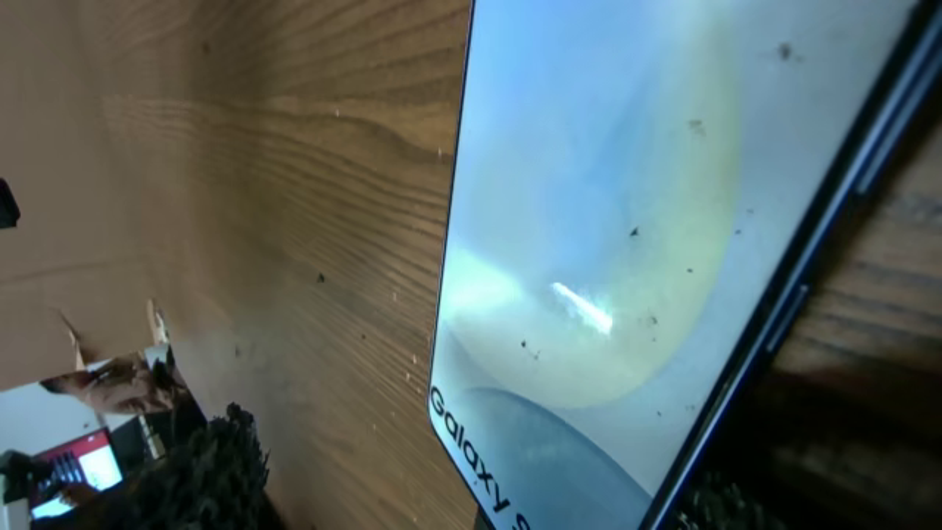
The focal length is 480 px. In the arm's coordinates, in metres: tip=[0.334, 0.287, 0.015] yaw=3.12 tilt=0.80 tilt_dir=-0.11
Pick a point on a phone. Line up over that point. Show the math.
Phone: pixel (679, 125)
Spot straight below the gripper: (524, 399)
Error right in the picture ≈ 0.025 m
Error up in the picture ≈ 0.061 m
Picture right, in the arm's axes = (cos(yaw), sin(yaw)) = (cos(3.12), sin(3.12)) = (-1.000, 0.022)
Picture up, in the arm's axes = (-sin(yaw), cos(yaw)) = (-0.022, -1.000)
Move = error right × picture right + error up × picture up = 0.025 × (-1.000, 0.022) + 0.061 × (-0.022, -1.000) = (-0.026, -0.060) m
Target = tip + move = (0.334, 0.287) + (-0.026, -0.060) = (0.308, 0.227) m
Distance to move = √((-0.026)² + (-0.060)²) = 0.065 m
Lined up already (within 0.02 m)? 0.065 ≥ 0.02, so no
